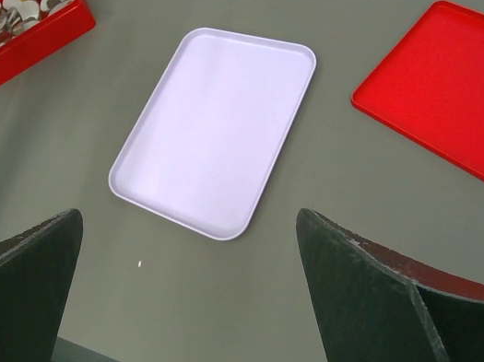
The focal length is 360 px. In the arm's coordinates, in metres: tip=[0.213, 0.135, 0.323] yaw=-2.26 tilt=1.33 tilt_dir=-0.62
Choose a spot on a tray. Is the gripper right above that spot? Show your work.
Tray: at (195, 159)
Where the gripper would land: (266, 296)
Gap right in the picture ~ -0.083 m
Gap up in the picture ~ 0.186 m
Picture right, in the arm's axes = (cos(yaw), sin(yaw)) = (cos(-2.26), sin(-2.26)) = (-0.636, -0.772)
Picture up, in the arm's axes = (-sin(yaw), cos(yaw)) = (0.772, -0.636)
Move = gap right * picture right + gap up * picture up = -0.083 * (-0.636, -0.772) + 0.186 * (0.772, -0.636) = (0.196, -0.054) m
Goal = tip + move = (0.213, 0.135) + (0.196, -0.054) = (0.409, 0.081) m
Length of the move = sqrt(0.196**2 + (-0.054)**2) = 0.203 m
Lined up (within 0.02 m)? 0.203 >= 0.02, so no
